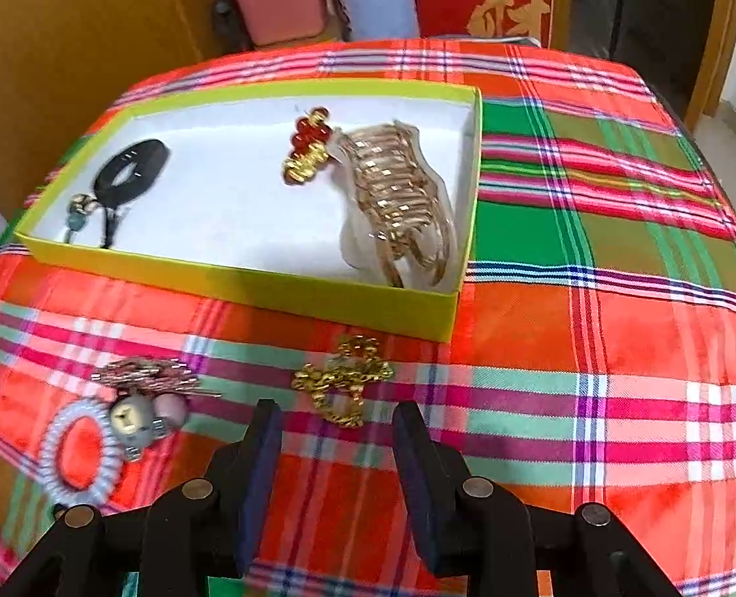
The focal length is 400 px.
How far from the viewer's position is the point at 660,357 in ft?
0.455

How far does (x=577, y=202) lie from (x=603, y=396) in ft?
0.358

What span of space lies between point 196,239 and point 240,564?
17.8cm

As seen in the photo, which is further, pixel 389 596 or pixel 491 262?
pixel 491 262

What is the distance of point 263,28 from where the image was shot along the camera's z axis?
0.765 m

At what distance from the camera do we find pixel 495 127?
9.25 inches

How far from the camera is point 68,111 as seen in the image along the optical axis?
0.622 metres

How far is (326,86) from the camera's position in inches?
9.11

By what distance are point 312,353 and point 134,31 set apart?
754 millimetres

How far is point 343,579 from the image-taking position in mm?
110

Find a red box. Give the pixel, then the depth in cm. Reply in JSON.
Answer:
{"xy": [486, 6], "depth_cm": 83.7}

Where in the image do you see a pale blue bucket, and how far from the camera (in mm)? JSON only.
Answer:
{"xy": [380, 2], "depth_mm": 769}

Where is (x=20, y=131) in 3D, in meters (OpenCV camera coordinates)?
(-0.805, -0.411, 0.616)

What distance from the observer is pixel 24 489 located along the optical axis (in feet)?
0.418

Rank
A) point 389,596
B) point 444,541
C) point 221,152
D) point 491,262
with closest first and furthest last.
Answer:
point 444,541 < point 389,596 < point 491,262 < point 221,152

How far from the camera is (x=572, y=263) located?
0.170m

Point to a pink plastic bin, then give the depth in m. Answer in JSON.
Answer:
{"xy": [279, 2], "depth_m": 0.713}

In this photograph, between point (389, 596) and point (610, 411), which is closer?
point (389, 596)

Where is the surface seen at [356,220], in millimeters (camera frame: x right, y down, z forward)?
(-4, -27, 137)

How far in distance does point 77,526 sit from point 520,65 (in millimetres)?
394
